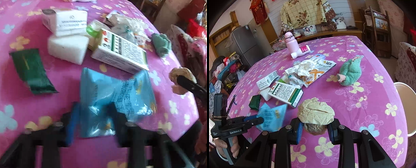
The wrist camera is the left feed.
Which is further into the scene, the white sponge at pixel (68,49) or the point at (142,66)?
1) the point at (142,66)
2) the white sponge at pixel (68,49)
1
Can you estimate how far the point at (105,104) is from the green packet at pixel (32,69)?
1) 20.0 cm
2) 41.6 cm
3) 9.6 cm
4) 86.5 cm
3
Which of the two, the point at (163,35) or the blue snack wrapper at pixel (112,94), is further from the camera?
1) the point at (163,35)
2) the blue snack wrapper at pixel (112,94)
1
Give me the range from the camera to the green packet at pixel (32,69).
1) 18.4 cm
2) 10.0 cm
3) 5.5 cm
2
please estimate depth for the point at (32,119)
1) 4.3 cm
2) 6.6 cm
3) 9.9 cm
3
Please tell me the depth of the point at (122,41) as seen from the camera.
1) 8.7 cm
2) 17.0 cm
2
What is the distance between the camera and the point at (139,31)?
1) 19.6 cm
2) 4.1 cm
3) 8.9 cm
1
